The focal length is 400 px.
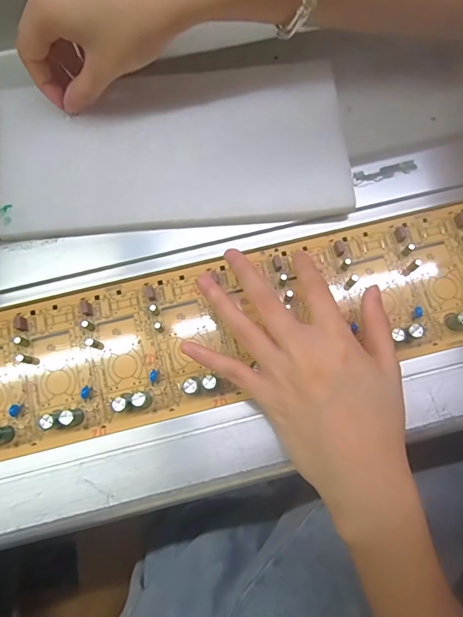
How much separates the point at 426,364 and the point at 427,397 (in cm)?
2.1

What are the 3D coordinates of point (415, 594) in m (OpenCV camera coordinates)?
(0.097, 0.152, 0.214)

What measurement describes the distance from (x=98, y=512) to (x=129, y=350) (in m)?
0.10

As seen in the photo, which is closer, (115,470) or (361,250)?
(115,470)

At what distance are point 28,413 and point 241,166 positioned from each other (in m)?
0.21

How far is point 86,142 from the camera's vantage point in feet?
0.90

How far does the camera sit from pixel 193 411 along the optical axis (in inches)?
9.98

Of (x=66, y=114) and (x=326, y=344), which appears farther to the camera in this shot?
(x=66, y=114)

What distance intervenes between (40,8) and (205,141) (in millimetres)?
114

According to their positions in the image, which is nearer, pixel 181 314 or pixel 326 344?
pixel 326 344

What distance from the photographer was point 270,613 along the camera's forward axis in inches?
11.50

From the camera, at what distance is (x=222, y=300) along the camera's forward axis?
24.0cm

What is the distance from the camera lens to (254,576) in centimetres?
32.9

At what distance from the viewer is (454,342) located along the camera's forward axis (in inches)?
10.35

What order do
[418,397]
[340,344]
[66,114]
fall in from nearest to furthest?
[340,344] → [418,397] → [66,114]

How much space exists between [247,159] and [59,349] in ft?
0.59

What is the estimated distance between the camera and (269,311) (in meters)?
0.23

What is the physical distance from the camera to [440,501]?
36.0 cm

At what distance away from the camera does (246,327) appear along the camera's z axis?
9.06 inches

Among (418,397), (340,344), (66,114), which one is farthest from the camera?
(66,114)

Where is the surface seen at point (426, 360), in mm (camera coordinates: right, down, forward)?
(123, 33, 255)

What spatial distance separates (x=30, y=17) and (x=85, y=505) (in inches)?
10.86

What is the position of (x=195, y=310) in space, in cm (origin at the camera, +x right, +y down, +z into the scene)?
(-2.4, 0.1, 27.1)
